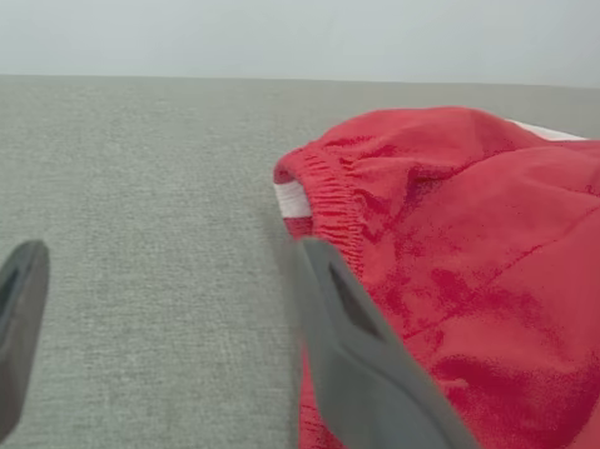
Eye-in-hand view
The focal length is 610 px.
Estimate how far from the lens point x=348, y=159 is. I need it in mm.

Point x=348, y=159 sits about 277 millimeters away.

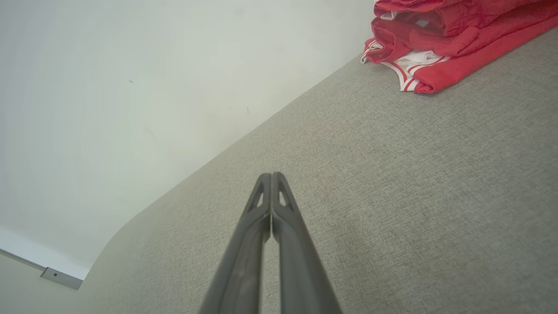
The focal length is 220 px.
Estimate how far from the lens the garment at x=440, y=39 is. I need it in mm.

The garment at x=440, y=39 sits about 217 millimeters away.

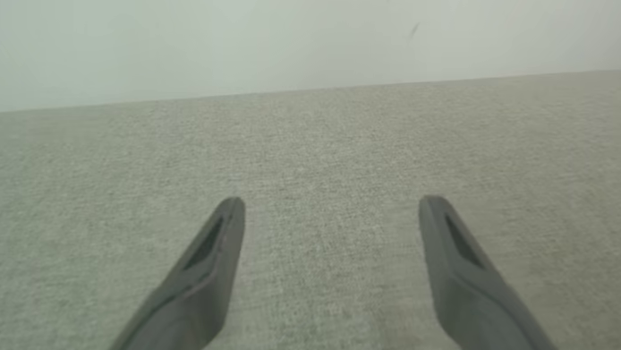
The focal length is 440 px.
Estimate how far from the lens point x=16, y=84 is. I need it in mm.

Point x=16, y=84 sits about 440 millimeters away.

